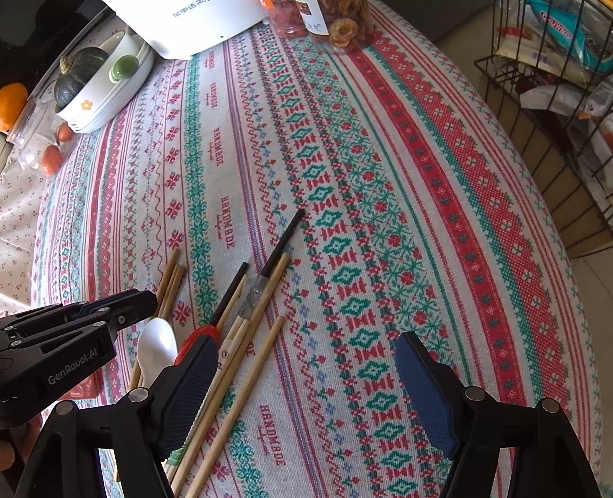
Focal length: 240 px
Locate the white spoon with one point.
(156,346)
